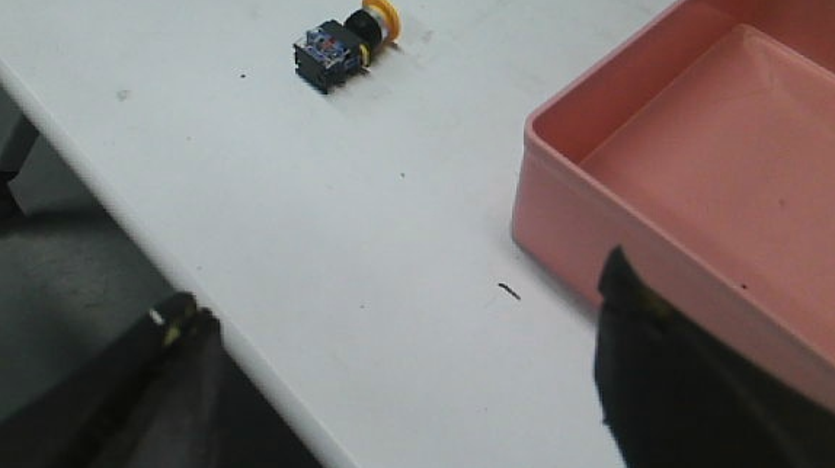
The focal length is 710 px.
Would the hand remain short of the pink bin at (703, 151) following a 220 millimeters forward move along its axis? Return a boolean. true
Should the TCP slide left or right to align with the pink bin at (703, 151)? right
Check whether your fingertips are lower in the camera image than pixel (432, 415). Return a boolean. false
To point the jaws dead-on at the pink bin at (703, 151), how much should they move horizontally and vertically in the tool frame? right: 208 millimeters and down: 107 millimeters
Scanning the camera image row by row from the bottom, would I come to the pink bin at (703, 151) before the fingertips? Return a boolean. false
